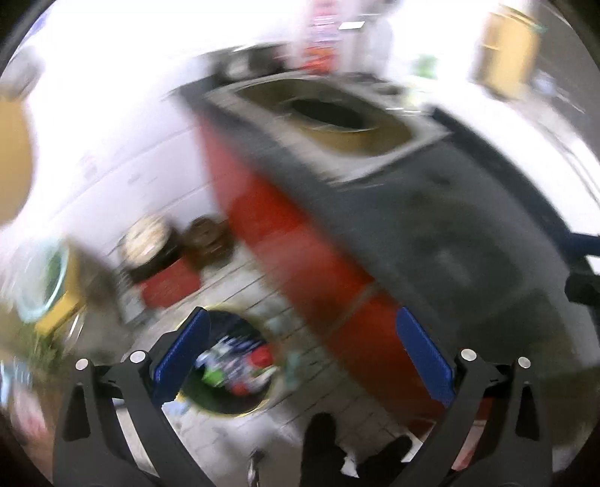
For my depth test, please say which of point (315, 260) and the round bin at (232, 361) is the farther object. the round bin at (232, 361)
Give me the direct distance from the round bin at (232, 361) to the dark counter at (431, 224). Report lengths in inches. 22.8 inches
What is the distance between the camera and the dark counter at (431, 224)? Report lengths in inches. 10.9 inches
Point (198, 81) and point (219, 293): which of them is farther from the lens? point (219, 293)
Checking: how far is point (431, 145) from my camera right now? Report lengths in inches. 16.1 inches
Has point (217, 159) got more than 50 inches of space between it and the camera? True or false? false
Along the viewing direction, how far away is point (223, 366)? Report lengths in inches. 21.3 inches
Report the depth value at point (425, 75). Report lengths in inches. 16.4 inches
